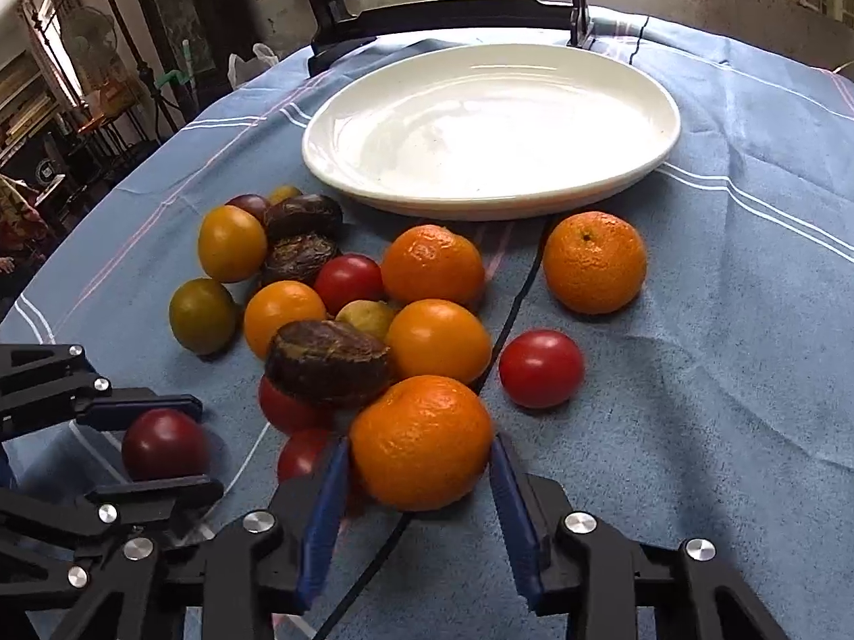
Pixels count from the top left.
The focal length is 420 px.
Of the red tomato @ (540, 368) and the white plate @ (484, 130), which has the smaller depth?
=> the red tomato
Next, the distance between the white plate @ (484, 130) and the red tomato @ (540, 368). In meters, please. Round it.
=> 0.20 meters
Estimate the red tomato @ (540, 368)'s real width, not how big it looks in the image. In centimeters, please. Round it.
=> 3 centimeters
